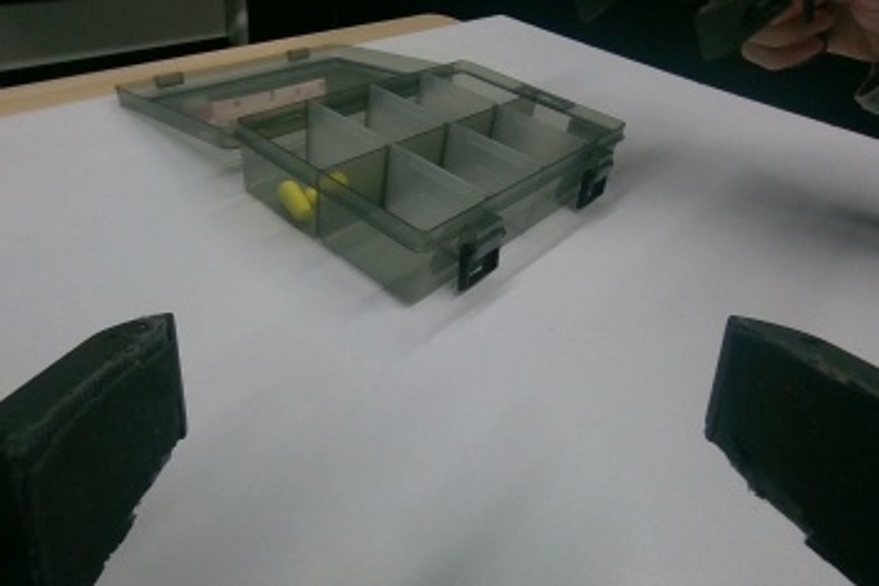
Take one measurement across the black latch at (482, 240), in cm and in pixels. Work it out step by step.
True span ≈ 3.0 cm
Opposite edges: (480, 278), (484, 216)
Span in the image = sqrt((484 - 480)^2 + (278 - 216)^2) = 62 px
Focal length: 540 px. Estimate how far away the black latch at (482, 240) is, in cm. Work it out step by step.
Depth = focal length * true span / span in the image = 540 * 3.0 / 62 = 26.1 cm
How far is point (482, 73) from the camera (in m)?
0.385
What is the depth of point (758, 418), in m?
0.075
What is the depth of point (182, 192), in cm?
29.4
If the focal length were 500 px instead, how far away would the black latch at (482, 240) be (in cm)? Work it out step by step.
Depth = focal length * true span / span in the image = 500 * 3.0 / 62 = 24.2 cm
